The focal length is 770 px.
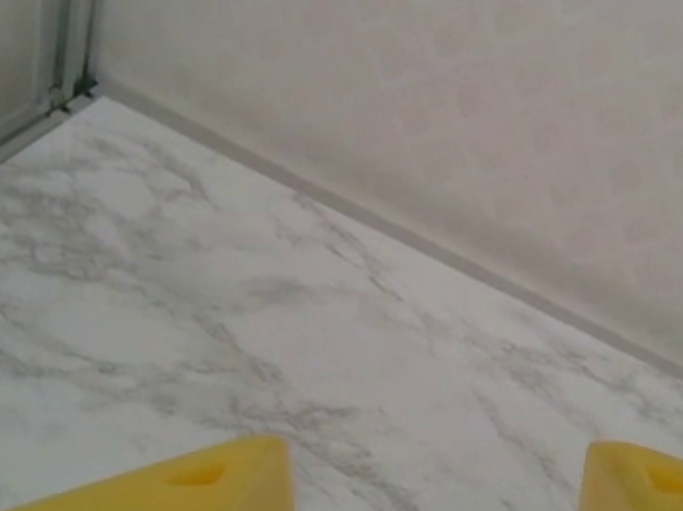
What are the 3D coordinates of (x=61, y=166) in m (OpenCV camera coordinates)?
(-0.196, -0.063, 0.562)

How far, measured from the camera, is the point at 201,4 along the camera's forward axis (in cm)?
59.9

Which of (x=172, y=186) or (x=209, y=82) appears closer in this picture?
(x=172, y=186)

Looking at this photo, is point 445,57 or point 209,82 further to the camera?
point 209,82

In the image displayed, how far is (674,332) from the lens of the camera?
1.997 ft

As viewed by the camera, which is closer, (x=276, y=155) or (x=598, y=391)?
(x=598, y=391)

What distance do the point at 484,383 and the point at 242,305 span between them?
0.174 meters

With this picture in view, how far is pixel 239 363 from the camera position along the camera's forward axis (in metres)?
0.482

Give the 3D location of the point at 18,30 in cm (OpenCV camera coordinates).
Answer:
(-23.8, -16.8, 59.2)

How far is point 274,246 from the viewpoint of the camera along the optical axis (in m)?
0.567

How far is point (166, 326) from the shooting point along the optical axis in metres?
0.487

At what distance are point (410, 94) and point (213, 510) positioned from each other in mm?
524

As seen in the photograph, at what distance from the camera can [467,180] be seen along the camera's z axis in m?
0.599

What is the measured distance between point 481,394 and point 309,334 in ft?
0.407

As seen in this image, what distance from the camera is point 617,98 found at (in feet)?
1.679

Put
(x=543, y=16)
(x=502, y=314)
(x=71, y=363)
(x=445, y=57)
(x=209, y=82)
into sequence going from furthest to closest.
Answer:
(x=209, y=82) → (x=502, y=314) → (x=445, y=57) → (x=543, y=16) → (x=71, y=363)

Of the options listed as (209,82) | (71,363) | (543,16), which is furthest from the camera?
(209,82)

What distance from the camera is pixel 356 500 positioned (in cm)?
43.7

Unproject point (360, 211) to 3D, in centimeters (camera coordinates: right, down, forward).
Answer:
(1.6, -3.6, 63.0)

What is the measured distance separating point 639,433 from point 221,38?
0.437m

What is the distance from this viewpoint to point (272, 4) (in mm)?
576

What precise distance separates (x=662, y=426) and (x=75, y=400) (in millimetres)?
400

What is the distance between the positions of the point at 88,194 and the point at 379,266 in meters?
0.212
